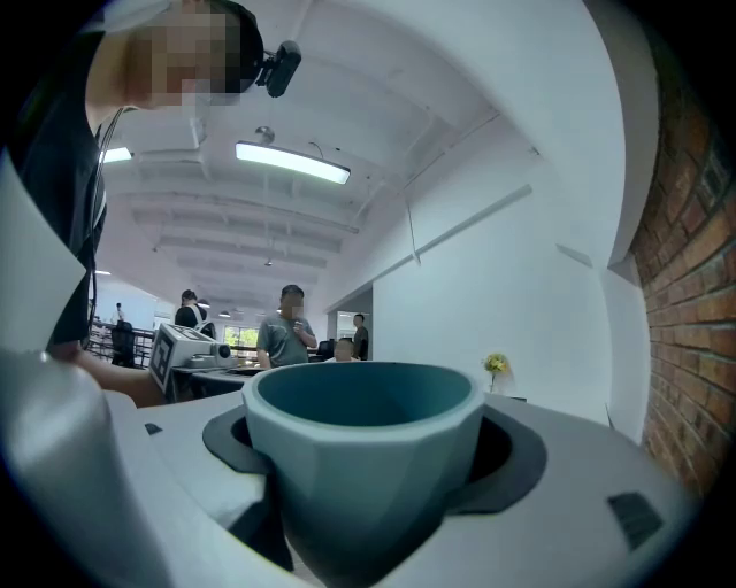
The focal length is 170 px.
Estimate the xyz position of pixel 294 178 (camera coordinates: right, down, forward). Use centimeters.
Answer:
(-107.1, -169.6, 209.7)

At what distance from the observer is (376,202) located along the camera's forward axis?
2744mm

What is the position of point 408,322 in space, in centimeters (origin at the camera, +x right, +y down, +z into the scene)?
(43.8, 28.7, 190.9)

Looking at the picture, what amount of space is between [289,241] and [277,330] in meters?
3.089

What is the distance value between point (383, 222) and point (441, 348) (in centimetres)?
194.1

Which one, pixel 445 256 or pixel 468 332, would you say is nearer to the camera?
pixel 468 332

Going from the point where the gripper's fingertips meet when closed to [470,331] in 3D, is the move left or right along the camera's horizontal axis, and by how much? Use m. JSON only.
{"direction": "right", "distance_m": 0.794}

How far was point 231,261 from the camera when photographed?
4436 mm

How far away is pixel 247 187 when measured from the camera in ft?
7.609

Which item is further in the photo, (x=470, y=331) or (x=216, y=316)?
(x=216, y=316)

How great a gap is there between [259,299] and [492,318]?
640.2 cm

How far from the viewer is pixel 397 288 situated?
7.107ft

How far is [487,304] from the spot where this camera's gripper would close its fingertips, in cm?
134.5

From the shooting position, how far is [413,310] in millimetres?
1855

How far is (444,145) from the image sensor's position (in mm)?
1414

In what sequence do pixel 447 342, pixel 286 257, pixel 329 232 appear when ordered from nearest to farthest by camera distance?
pixel 447 342, pixel 329 232, pixel 286 257

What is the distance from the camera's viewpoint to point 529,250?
0.879m

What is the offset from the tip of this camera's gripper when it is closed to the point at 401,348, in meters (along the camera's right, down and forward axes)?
(0.382, 0.554, 1.855)

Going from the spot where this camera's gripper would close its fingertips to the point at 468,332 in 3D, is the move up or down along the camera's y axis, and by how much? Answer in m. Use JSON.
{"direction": "down", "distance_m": 0.229}

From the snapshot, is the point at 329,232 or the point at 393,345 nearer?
the point at 393,345

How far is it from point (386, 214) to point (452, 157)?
1208mm

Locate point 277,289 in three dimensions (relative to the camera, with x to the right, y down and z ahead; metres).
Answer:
(-3.187, -0.231, 5.607)

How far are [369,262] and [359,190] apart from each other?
1168 millimetres

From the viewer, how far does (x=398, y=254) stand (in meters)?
2.100

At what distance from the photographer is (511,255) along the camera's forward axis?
0.994 m

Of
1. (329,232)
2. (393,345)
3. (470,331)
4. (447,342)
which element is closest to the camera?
(470,331)

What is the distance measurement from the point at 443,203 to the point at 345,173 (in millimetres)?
1055
